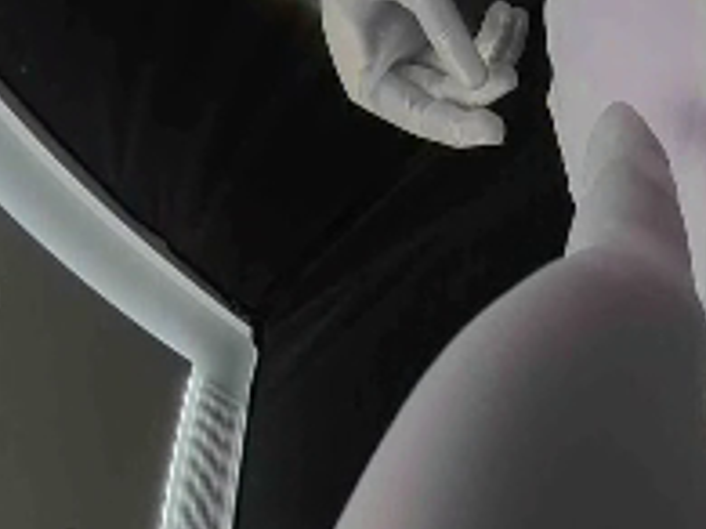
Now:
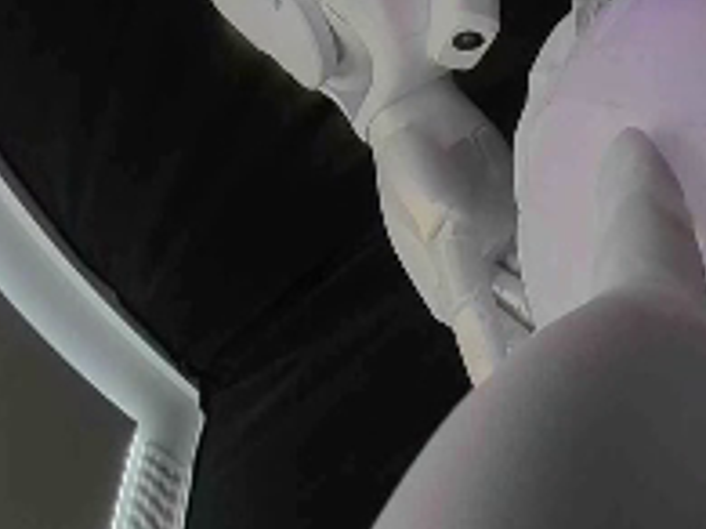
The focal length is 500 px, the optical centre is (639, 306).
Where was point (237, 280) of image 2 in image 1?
[283, 217]
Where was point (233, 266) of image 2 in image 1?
[278, 203]
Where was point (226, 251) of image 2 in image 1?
[270, 190]
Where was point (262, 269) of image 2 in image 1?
[307, 204]
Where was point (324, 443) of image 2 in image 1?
[374, 364]
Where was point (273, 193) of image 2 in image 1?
[314, 128]
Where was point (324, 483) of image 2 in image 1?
[375, 402]
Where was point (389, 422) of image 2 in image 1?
[437, 337]
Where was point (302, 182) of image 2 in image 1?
[342, 114]
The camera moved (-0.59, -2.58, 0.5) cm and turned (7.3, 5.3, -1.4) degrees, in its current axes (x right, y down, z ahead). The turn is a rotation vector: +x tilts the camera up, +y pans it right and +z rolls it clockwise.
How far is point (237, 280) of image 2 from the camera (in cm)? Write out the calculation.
Same point in image 1: (283, 217)
Lens distortion: too large to triangulate
Depth by eye ≈ 125.9 cm
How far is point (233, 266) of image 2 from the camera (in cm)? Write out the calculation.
Same point in image 1: (278, 203)
Lens distortion: too large to triangulate
Depth by eye ≈ 123.4 cm
